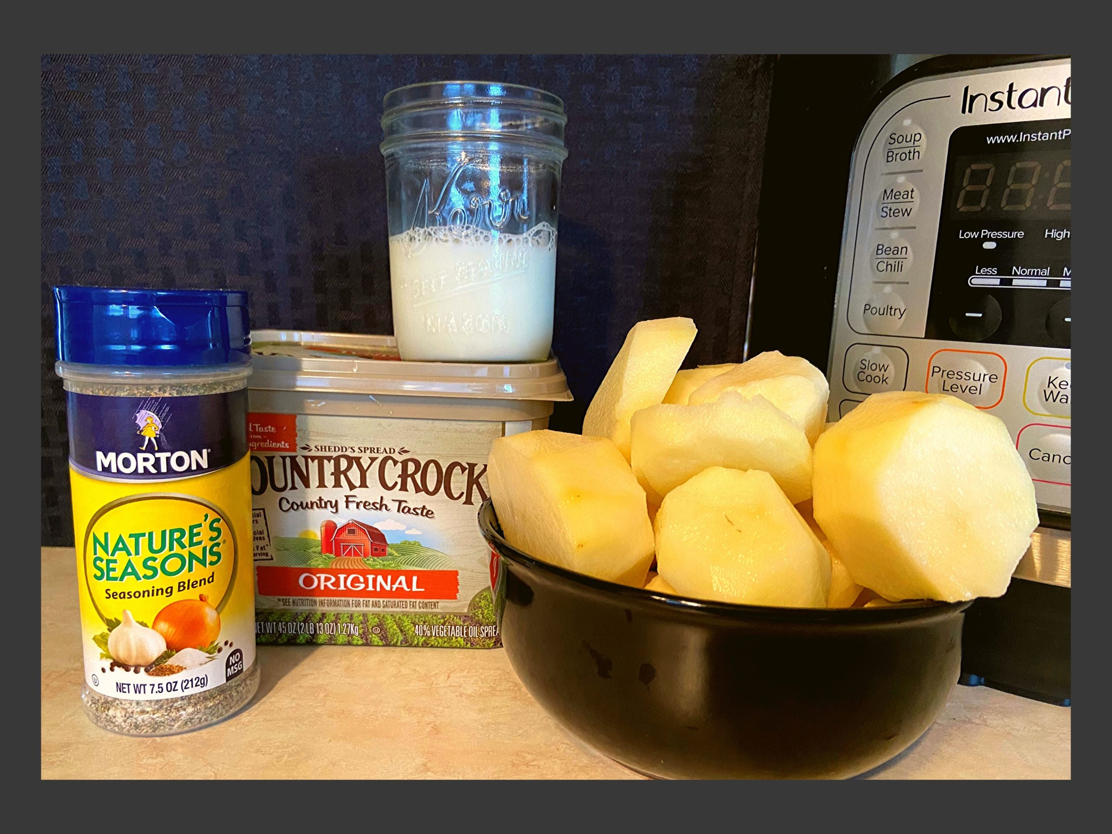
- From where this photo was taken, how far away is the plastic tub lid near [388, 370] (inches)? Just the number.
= 17.3
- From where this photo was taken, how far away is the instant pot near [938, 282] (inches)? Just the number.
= 16.9
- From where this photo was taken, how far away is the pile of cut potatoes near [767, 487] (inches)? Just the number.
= 13.3
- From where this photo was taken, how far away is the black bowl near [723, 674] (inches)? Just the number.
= 12.8
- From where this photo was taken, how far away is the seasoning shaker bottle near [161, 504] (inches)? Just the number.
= 15.1
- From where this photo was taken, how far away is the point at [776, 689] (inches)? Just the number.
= 12.7
